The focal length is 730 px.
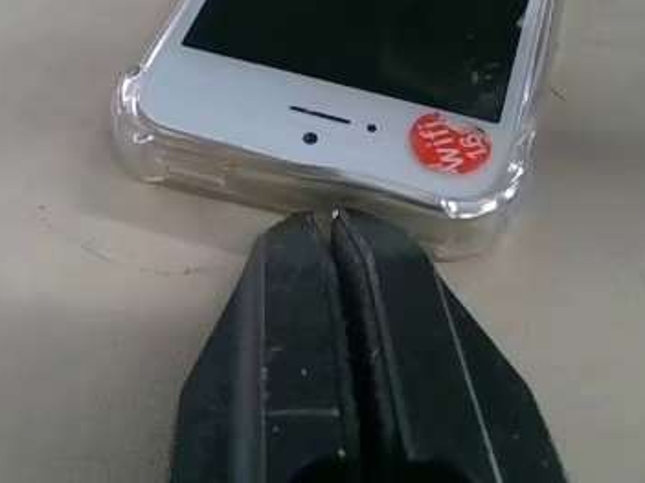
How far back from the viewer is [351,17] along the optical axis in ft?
0.368

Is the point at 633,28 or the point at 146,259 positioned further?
the point at 633,28

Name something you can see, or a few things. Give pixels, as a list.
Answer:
- clear plastic phone case [478, 223]

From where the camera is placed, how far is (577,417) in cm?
8.6

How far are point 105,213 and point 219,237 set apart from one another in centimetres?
1.7

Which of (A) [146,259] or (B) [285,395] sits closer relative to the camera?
(B) [285,395]

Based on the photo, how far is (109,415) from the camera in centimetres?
8.4

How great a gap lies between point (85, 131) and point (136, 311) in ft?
0.113

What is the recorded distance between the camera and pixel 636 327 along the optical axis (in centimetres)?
9.3

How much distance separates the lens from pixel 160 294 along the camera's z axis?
3.71 inches

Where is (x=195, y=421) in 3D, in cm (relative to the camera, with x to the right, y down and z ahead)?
(-1.2, 1.7, 6.8)

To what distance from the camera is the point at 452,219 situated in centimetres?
9.6

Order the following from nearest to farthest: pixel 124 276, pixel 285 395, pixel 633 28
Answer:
pixel 285 395 < pixel 124 276 < pixel 633 28

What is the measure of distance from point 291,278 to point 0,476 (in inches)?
1.57

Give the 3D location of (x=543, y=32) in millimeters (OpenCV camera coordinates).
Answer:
(34, -32, 113)

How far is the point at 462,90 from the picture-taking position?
10.6 centimetres

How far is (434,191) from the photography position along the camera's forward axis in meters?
0.096
